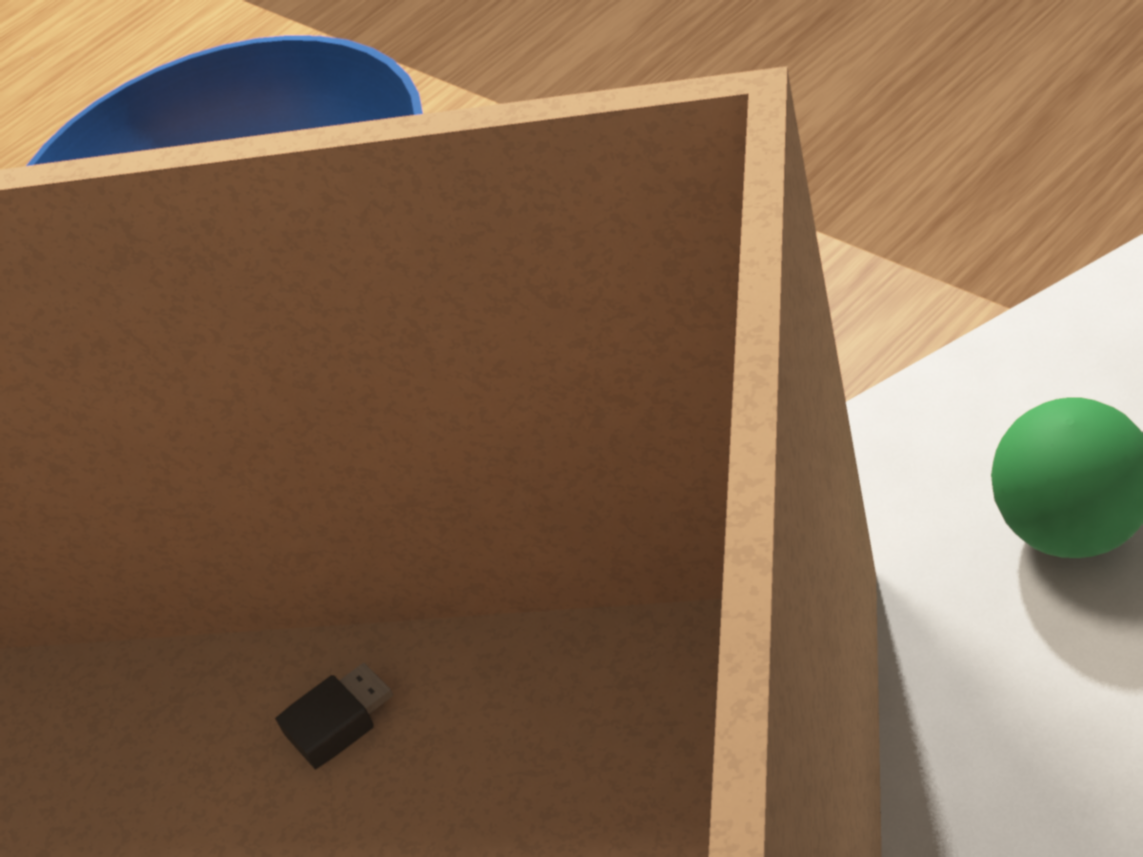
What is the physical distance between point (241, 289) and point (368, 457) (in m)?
0.06

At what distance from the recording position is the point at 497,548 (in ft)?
1.72

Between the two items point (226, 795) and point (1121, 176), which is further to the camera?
point (1121, 176)

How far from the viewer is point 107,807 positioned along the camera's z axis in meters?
0.53

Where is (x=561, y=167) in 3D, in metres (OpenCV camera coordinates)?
(-0.002, -0.058, 0.428)

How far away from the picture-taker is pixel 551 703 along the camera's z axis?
519 millimetres

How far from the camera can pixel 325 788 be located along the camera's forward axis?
1.692ft

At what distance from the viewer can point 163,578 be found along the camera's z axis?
1.800ft

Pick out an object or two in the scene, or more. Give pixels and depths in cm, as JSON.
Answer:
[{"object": "ball", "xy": [1071, 477], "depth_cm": 48.8}]

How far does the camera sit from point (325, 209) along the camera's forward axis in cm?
44.3

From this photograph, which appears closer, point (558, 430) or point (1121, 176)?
point (558, 430)

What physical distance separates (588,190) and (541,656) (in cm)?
15.4

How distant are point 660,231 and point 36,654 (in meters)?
0.25

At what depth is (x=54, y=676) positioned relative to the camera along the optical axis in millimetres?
568

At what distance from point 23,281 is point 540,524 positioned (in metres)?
0.15

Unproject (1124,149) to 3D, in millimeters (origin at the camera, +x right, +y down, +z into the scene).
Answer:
(449, -226, 1556)

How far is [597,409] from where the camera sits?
48.2 cm

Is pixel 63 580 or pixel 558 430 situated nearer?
pixel 558 430
